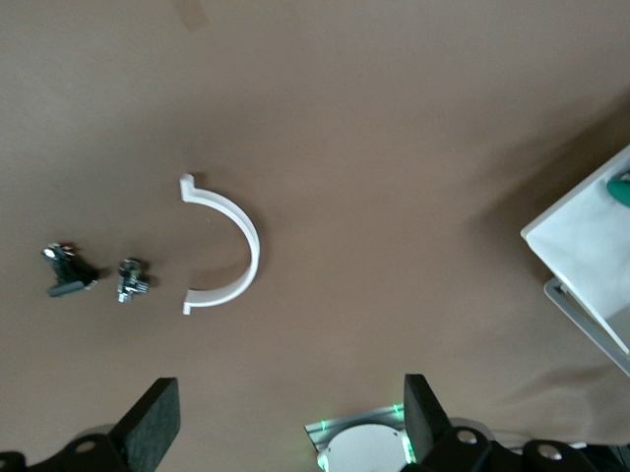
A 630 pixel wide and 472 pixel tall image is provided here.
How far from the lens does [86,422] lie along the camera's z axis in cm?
64.0

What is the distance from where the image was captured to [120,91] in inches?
15.53

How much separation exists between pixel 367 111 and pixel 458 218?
0.18 meters

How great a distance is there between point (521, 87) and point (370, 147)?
0.574 feet

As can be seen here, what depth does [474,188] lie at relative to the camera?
0.47 meters

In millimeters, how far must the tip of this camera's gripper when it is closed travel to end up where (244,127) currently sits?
323

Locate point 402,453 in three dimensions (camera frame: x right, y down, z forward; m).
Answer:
(0.146, 0.370, 0.656)

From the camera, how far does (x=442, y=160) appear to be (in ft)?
1.48

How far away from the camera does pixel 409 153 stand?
1.457 feet

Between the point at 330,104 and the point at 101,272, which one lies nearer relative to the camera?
the point at 330,104

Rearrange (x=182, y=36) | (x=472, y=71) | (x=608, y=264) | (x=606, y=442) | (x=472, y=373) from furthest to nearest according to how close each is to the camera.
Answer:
(x=606, y=442), (x=472, y=373), (x=608, y=264), (x=472, y=71), (x=182, y=36)

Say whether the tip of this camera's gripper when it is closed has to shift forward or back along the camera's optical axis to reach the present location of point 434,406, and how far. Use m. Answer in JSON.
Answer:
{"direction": "back", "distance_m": 0.043}

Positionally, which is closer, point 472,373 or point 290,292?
point 290,292

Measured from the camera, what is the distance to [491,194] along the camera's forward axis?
47.5cm

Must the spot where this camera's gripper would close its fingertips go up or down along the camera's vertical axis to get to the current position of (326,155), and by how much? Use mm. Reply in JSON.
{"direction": "up", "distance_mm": 160}

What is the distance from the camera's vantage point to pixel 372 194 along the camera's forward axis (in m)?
0.47

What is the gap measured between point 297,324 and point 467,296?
0.821ft

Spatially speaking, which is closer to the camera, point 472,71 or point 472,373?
point 472,71

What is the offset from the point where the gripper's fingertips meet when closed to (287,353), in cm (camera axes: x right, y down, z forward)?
(-3.6, 11.3, 42.4)

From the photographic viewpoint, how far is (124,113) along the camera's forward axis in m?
0.41

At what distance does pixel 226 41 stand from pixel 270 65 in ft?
0.15

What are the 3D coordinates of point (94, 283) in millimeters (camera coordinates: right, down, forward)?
(-299, 58, 505)

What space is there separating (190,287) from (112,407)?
0.954ft

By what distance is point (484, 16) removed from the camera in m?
0.38

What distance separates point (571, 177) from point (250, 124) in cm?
39.6

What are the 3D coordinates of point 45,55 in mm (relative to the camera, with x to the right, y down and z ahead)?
(-270, -183, 375)

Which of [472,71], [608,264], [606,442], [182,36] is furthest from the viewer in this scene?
[606,442]
